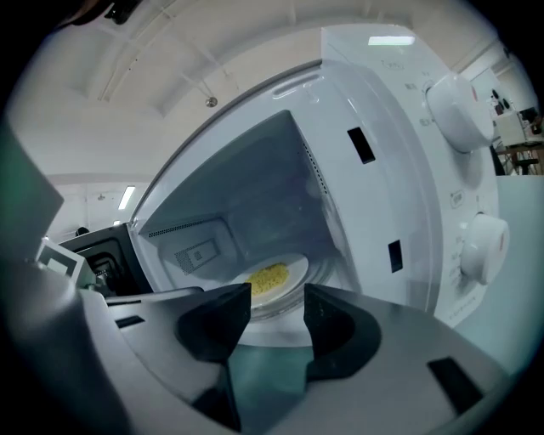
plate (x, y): (294, 271)
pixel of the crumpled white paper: Not in view.
